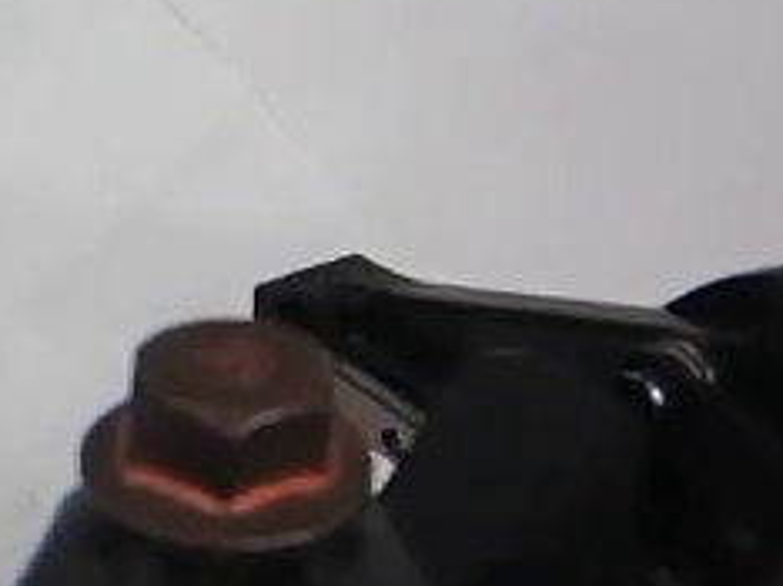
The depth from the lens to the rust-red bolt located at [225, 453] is 10.2 cm.
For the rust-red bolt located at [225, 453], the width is 1.8 cm.
